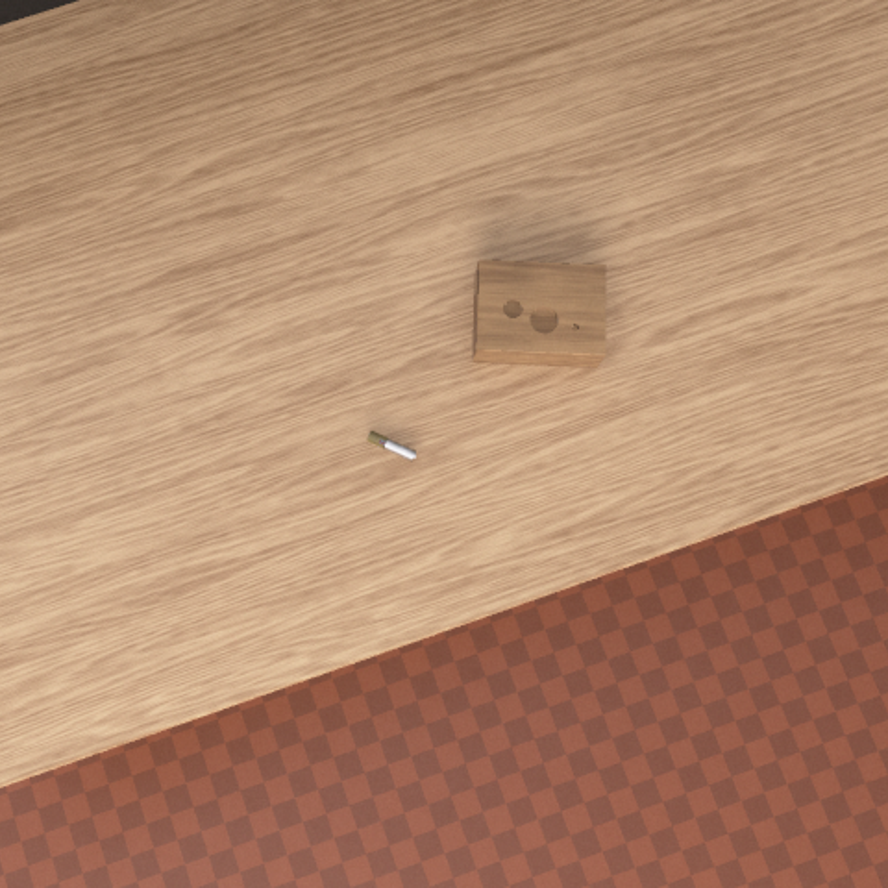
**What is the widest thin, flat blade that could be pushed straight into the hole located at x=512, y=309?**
1.7 centimeters

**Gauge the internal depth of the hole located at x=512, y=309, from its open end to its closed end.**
0.7 centimeters

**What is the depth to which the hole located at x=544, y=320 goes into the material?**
0.8 centimeters

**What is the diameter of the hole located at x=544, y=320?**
2.4 centimeters

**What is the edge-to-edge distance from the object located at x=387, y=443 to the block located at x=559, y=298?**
9.6 centimeters

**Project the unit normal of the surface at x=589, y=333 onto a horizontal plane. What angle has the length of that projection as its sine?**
0 degrees

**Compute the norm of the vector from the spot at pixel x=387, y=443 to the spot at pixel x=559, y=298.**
19.5 centimeters

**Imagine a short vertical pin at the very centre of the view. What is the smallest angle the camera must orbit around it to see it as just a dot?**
13 degrees

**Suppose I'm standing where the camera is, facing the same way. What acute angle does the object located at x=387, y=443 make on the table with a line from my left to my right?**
24 degrees

